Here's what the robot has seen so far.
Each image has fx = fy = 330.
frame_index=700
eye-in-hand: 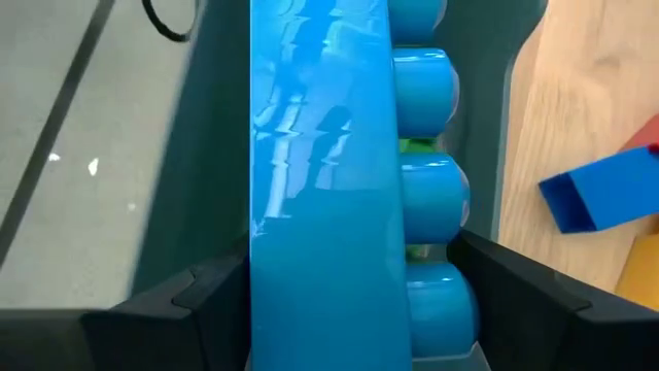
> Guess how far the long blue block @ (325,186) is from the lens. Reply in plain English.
Measured from the camera, the long blue block @ (325,186) is 7.7 centimetres away.
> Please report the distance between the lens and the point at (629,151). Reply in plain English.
The point at (629,151) lies at roughly 15.6 centimetres from the camera.
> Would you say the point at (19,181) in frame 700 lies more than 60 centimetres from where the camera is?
Yes
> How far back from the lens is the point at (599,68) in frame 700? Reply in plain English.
The camera's distance to the point at (599,68) in frame 700 comes out to 19.5 centimetres.
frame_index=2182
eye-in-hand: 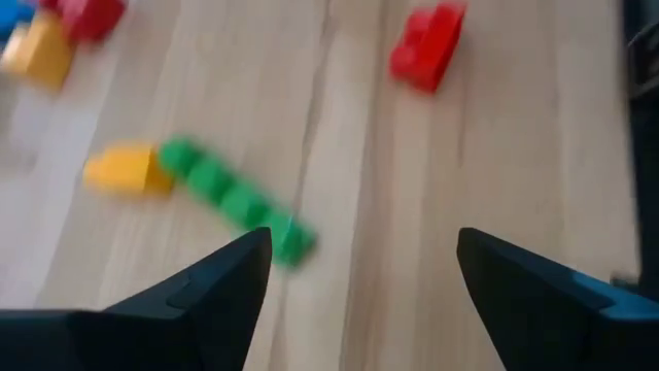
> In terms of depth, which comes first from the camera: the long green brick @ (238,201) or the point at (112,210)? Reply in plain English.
Of the long green brick @ (238,201) and the point at (112,210), the shallower in depth is the long green brick @ (238,201).
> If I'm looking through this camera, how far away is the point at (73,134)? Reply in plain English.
From the viewpoint of this photo, the point at (73,134) is 29.0 centimetres away.
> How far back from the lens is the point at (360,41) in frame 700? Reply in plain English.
Relative to the camera, the point at (360,41) in frame 700 sits at a depth of 8.4 centimetres.
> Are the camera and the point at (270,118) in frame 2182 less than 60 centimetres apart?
Yes
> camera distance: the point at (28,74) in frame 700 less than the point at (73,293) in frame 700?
No
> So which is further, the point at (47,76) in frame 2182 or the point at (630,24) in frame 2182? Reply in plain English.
Measured from the camera, the farther of the point at (47,76) in frame 2182 and the point at (630,24) in frame 2182 is the point at (47,76) in frame 2182.
